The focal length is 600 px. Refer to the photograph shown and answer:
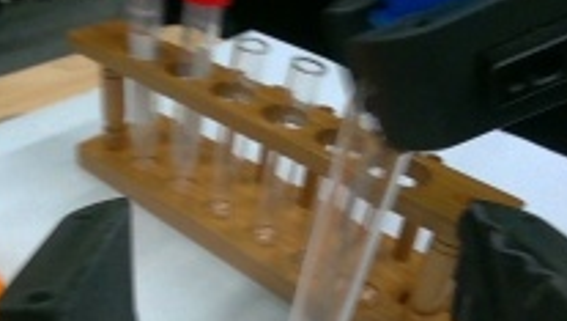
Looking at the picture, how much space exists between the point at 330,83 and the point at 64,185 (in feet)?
0.793

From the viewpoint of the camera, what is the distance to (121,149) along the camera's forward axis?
0.357 m

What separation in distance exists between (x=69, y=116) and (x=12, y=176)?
0.262 ft

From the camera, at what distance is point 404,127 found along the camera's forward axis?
10.7 cm

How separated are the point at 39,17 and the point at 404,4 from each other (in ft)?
7.570

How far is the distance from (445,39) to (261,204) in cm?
23.3

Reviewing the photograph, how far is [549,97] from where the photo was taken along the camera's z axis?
0.353 feet

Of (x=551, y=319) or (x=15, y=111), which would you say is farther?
(x=15, y=111)

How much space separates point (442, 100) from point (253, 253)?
202 mm

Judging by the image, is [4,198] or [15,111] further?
[15,111]

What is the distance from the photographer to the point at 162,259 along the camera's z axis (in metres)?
0.304

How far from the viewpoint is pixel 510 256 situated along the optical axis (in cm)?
8.6

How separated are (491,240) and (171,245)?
24.4cm

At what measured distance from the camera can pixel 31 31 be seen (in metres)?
2.079

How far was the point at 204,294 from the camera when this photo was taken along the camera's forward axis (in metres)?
0.286

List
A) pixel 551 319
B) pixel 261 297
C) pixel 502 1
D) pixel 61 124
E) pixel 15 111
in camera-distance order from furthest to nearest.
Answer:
pixel 15 111 → pixel 61 124 → pixel 261 297 → pixel 502 1 → pixel 551 319

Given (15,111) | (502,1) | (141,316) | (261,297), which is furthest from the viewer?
(15,111)

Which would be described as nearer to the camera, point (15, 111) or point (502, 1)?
point (502, 1)

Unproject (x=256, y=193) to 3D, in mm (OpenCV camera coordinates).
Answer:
(-16, 19, 338)

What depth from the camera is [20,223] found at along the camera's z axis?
1.028 feet

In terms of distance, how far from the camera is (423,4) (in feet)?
0.381

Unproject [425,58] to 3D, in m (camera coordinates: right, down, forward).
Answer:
(0.023, -0.016, 0.101)

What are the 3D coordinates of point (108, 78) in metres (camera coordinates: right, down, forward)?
(-0.098, -0.045, 0.331)
